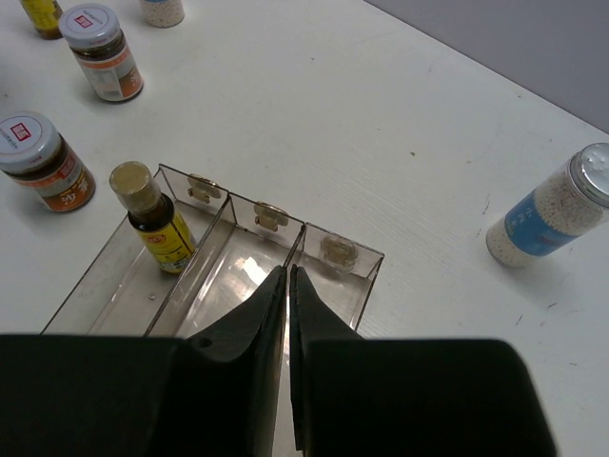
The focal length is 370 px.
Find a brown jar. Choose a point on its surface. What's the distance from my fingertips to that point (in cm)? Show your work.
Where the fingertips would meet: pixel (288, 275), depth ≈ 14.9 cm
Brown jar: pixel (39, 159), depth ≈ 33.8 cm
Ahead = object depth - fingertip depth = 33.8 - 14.9 = 18.9 cm
Right of the fingertips ≈ -23.7 cm
Down from the fingertips ≈ -8.5 cm
Straight-line distance = √(ahead² + right² + down²) = √(18.9² + (-23.7)² + (-8.5)²) = 31.5 cm
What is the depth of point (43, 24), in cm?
50.8
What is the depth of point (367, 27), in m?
0.579
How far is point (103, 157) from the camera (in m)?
0.446
